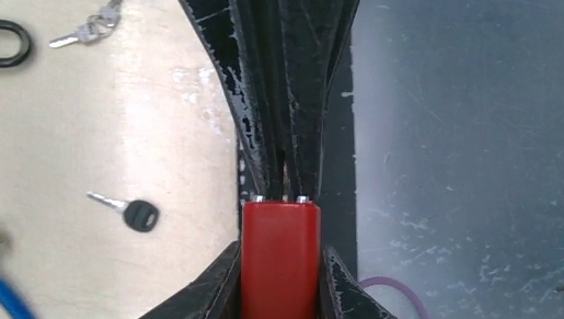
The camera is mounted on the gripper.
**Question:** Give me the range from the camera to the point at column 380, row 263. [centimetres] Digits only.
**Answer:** 44.6

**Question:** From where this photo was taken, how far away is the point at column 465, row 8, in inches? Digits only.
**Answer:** 19.7

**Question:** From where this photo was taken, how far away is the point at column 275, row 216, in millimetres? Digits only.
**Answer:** 107

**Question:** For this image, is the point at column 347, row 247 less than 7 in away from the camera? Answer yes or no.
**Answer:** no

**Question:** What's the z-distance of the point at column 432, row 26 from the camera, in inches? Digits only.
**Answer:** 19.3

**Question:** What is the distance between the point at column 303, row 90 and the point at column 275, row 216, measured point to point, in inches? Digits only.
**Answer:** 1.2

